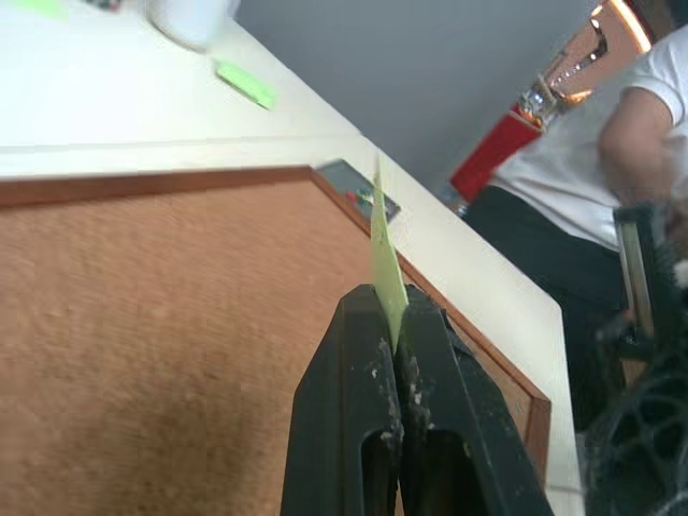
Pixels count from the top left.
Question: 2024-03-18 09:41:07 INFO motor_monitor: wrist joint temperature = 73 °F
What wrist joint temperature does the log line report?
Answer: 73 °F

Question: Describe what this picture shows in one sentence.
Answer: A black gripper holds a thin yellow-green piece over a wood-framed cork board on a white table, with a person in a white shirt at the right.

Question: Checking: how far is the white shirt located at (x=602, y=183) from my camera right now?
Answer: 83.1 cm

Question: Does the surface at (x=325, y=186) lie beyond 65 cm of the camera? Reply YES or NO.
Answer: NO

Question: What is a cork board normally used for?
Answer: It is normally used for pinning up notes, papers and pictures.

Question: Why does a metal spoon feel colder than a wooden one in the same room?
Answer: Metal conducts heat away from your hand faster than wood does.

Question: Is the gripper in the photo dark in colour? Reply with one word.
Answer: Yes

Question: How far into the scene is the surface at (x=239, y=421), counting from the camera?
Answer: 16.6 cm

